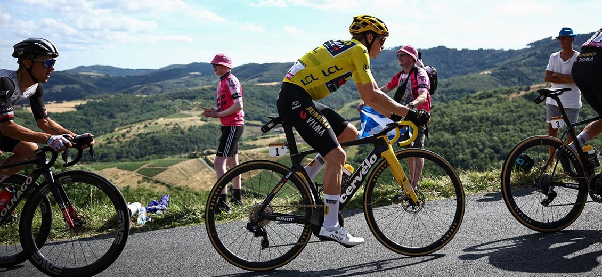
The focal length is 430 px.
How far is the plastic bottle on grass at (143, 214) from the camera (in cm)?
541.4
